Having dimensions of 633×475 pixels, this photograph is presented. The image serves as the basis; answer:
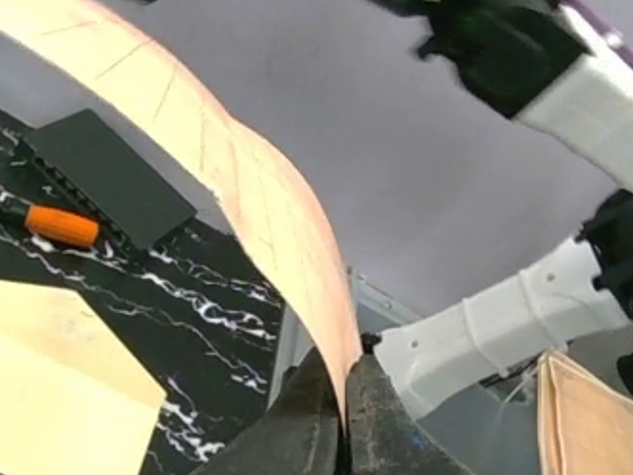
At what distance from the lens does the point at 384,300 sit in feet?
3.28

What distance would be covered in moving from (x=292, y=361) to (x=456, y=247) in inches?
9.79

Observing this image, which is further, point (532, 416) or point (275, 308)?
point (532, 416)

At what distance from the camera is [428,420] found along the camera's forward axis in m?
0.90

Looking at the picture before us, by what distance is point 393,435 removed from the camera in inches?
3.83

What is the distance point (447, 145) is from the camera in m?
0.87

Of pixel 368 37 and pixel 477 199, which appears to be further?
pixel 477 199

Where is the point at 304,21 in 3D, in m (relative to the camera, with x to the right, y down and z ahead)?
(-0.011, -0.206, 0.798)

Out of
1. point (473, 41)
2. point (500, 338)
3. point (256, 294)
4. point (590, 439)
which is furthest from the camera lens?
point (590, 439)

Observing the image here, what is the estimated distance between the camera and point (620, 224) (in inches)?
21.74

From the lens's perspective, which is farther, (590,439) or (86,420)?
(590,439)

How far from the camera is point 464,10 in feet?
1.28

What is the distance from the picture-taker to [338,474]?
0.10 metres

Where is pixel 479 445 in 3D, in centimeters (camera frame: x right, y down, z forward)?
(18.7, 23.7, 92.6)

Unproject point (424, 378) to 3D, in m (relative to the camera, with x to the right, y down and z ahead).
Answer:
(0.086, 0.112, 0.650)

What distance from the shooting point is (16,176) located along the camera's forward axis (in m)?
0.79

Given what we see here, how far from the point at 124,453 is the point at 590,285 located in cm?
38.3

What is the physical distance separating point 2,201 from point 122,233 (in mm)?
110

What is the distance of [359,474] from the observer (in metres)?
0.09

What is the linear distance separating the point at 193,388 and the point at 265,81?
0.31 meters

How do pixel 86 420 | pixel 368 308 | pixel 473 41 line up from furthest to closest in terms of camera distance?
pixel 368 308 > pixel 86 420 > pixel 473 41

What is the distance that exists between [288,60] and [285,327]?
10.76 inches

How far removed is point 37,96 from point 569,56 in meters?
0.61
